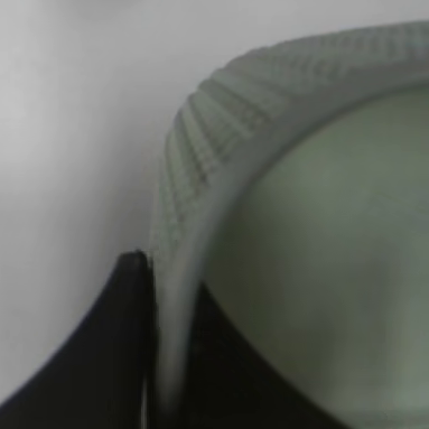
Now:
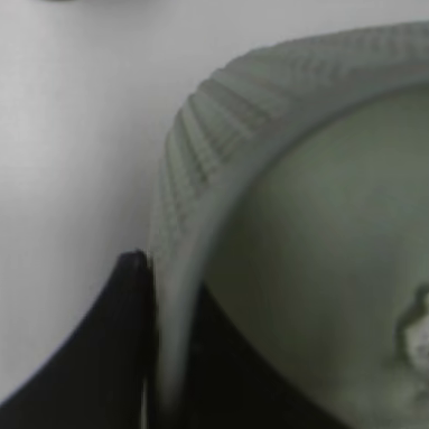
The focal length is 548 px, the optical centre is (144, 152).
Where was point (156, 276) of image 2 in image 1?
on the gripper
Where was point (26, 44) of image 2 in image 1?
[12, 19]
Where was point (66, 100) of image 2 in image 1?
[53, 75]
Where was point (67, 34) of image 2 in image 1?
[54, 9]
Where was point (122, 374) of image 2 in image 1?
on the gripper
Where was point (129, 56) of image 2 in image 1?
[115, 32]
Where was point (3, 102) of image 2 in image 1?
out of view
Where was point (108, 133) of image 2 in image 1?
[94, 109]
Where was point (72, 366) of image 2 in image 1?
on the gripper
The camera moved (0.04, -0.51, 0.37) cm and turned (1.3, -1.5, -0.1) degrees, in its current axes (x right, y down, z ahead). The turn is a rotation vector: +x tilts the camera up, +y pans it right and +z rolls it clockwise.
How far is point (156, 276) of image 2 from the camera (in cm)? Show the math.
Match in image 1: it moves with the camera, so can't triangulate
Depth ≈ 10.7 cm
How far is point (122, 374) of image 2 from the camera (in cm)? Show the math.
Match in image 1: it moves with the camera, so can't triangulate
Depth ≈ 7.6 cm
